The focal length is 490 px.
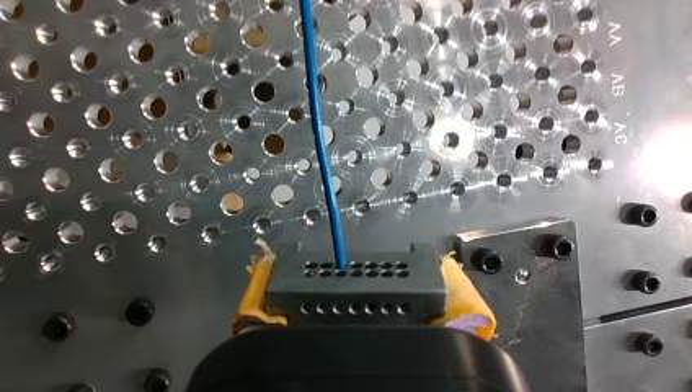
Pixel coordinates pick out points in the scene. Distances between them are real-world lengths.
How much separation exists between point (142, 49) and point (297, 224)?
0.280 ft

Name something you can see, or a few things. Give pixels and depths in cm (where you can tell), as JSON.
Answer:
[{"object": "dark grey rectangular connector block", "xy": [359, 283], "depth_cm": 11.0}, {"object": "thin blue cable", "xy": [319, 138]}]

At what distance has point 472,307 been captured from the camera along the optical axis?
0.364 ft

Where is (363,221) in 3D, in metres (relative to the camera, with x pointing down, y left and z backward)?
(0.005, -0.006, -0.199)

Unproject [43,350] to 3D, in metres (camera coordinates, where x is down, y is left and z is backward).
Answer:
(0.054, 0.118, -0.191)

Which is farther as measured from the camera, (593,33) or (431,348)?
(593,33)

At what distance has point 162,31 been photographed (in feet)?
0.583

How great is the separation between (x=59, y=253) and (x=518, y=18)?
7.78 inches

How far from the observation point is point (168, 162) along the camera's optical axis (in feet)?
0.610

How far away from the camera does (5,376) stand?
19.1 centimetres

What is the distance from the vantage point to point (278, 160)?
191mm

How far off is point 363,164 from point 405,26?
55 mm

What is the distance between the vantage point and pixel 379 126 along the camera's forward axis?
193 mm

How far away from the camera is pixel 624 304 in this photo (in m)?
0.221

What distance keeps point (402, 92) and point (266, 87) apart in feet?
0.172

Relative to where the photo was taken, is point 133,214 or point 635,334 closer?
point 133,214

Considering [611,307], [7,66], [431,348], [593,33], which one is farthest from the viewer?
[611,307]

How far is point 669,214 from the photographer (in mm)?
216
